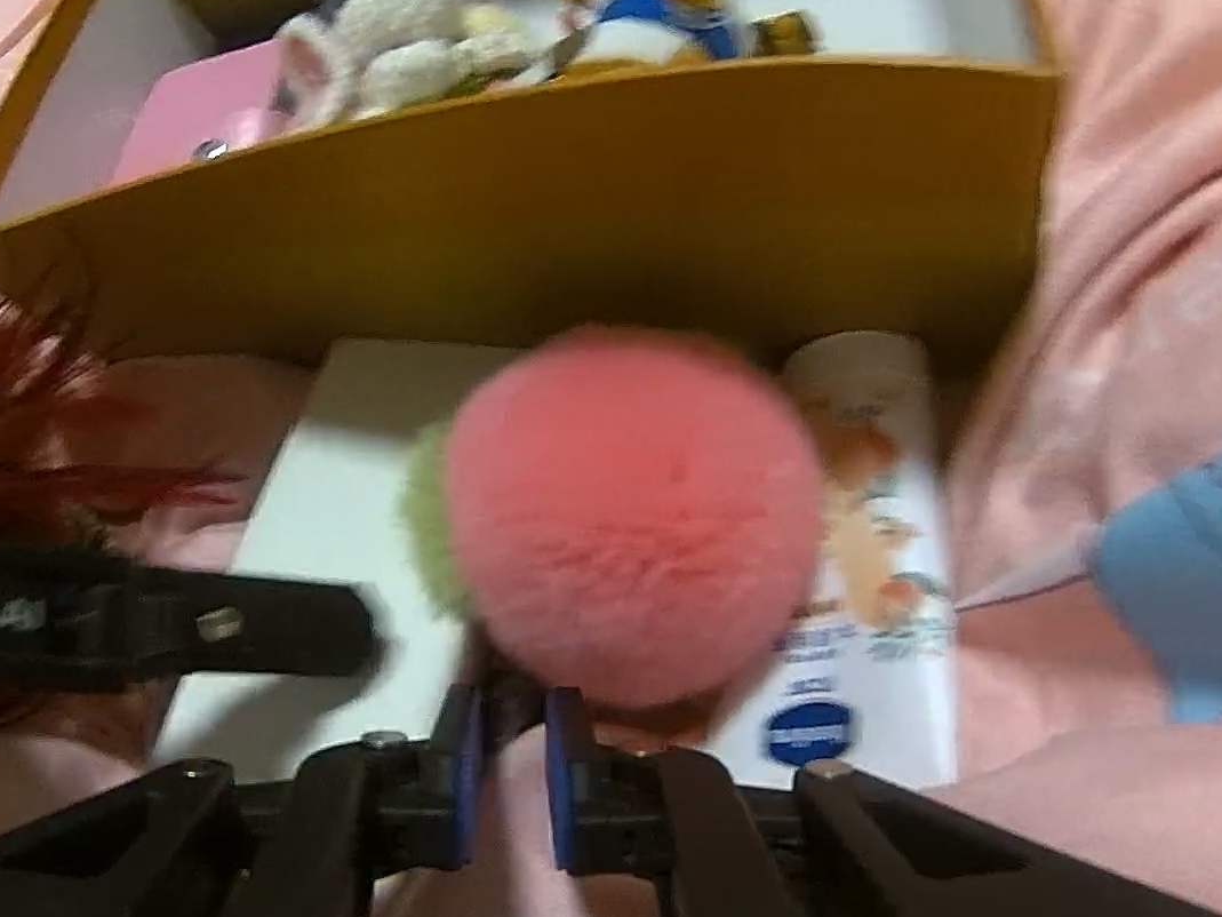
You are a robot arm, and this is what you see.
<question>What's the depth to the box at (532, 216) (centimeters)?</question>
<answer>17.2 cm</answer>
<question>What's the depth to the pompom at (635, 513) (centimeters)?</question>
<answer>15.2 cm</answer>
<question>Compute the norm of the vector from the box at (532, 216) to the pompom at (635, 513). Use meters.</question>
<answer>0.067 m</answer>
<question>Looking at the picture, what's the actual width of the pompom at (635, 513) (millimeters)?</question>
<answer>81 mm</answer>
